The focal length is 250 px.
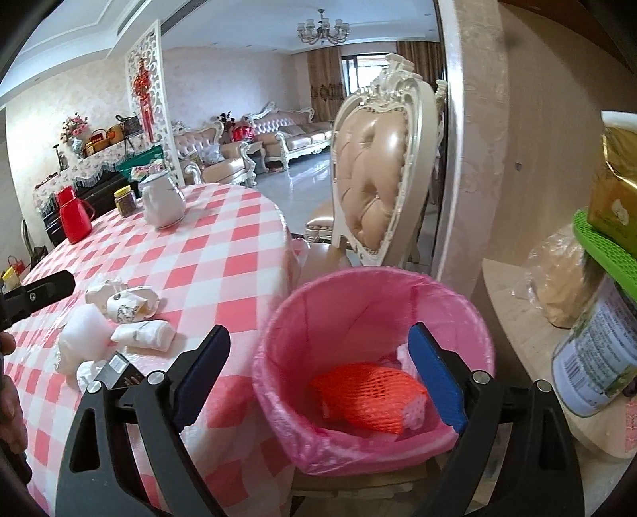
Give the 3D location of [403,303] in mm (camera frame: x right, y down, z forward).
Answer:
(114, 57, 322)

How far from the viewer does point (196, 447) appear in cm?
15.1

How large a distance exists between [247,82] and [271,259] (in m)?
4.75

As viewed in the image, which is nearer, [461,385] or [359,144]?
[461,385]

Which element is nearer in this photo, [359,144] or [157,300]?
[157,300]

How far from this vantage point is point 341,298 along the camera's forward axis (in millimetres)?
324

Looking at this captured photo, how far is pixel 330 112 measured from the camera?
4.91 metres

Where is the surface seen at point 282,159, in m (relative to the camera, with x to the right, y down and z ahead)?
(-0.633, -1.693, 3.758)

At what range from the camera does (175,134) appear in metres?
2.62

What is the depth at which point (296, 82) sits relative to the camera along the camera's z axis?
4.67m

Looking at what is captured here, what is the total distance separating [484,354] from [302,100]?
20.357ft

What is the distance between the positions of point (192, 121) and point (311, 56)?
131.91 inches

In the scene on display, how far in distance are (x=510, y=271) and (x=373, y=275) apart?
0.643ft

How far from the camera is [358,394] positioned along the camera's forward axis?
0.27 metres

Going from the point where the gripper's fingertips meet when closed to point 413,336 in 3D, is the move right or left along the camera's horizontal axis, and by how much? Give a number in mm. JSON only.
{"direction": "right", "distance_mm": 44}

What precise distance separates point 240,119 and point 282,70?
187.1 cm

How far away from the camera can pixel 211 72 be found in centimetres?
277.0

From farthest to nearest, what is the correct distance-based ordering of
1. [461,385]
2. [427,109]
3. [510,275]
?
[427,109]
[510,275]
[461,385]

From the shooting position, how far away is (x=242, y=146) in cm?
299.3

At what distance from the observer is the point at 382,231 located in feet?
1.74

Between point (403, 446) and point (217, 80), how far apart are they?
180.08 inches

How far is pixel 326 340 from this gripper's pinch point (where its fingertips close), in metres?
0.23

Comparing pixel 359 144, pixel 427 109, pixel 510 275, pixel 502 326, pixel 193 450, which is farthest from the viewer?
pixel 359 144

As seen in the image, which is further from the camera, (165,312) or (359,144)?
(359,144)

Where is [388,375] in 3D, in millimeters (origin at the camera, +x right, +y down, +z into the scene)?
(88, 148, 288)

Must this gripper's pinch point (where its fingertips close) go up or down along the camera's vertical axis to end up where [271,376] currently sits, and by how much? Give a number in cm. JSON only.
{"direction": "down", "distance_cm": 6.3}

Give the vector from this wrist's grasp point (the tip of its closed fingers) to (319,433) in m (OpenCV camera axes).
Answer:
(-0.003, 0.090, 0.020)
